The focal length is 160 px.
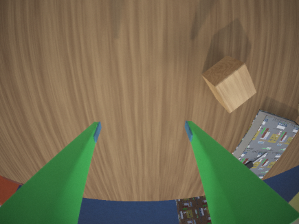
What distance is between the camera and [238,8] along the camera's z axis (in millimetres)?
122

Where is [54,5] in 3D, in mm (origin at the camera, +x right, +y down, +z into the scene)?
(-98, -107, 114)

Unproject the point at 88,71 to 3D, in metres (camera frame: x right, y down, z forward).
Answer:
(-0.065, -0.042, 0.153)

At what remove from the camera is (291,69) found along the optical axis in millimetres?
157

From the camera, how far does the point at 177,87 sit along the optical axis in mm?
167

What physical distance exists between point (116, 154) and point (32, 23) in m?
0.201

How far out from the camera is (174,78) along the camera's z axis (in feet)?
0.530

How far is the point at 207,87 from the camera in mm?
168

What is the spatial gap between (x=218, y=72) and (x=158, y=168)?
6.41 inches

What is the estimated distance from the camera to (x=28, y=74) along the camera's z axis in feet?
0.490

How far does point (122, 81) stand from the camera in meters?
0.161

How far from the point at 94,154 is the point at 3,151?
22.4 centimetres

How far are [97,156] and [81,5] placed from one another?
0.196 metres

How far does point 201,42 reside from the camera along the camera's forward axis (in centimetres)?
14.3

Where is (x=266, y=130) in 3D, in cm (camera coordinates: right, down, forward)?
(17.0, 3.0, 18.4)

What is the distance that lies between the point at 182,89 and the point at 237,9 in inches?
4.37

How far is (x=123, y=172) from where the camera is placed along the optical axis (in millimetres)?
235
